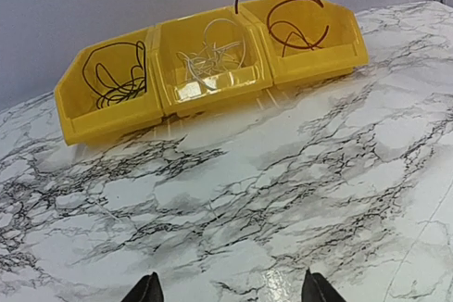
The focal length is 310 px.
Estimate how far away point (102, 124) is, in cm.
32.2
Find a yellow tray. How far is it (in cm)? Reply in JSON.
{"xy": [184, 95], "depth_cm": 32.6}
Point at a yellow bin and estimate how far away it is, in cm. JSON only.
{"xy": [92, 119], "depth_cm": 32.3}
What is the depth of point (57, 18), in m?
0.504
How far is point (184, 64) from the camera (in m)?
0.472
